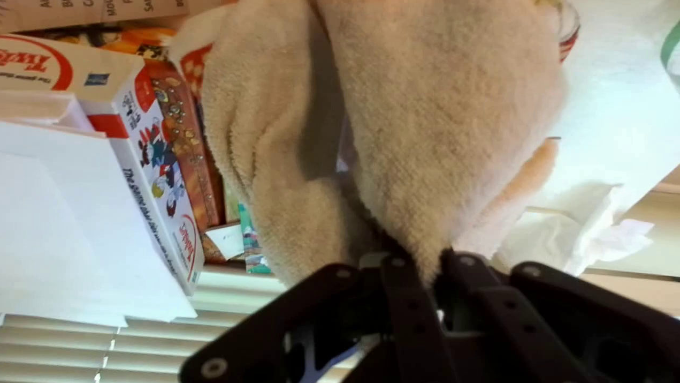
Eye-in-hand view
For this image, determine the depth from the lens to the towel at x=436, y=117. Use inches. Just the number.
5.1
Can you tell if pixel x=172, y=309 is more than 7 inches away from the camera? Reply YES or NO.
YES.
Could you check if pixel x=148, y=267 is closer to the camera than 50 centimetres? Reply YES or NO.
YES.
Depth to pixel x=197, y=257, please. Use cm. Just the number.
42.4
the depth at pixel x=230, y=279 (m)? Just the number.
0.475
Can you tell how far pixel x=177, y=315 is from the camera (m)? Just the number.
0.433
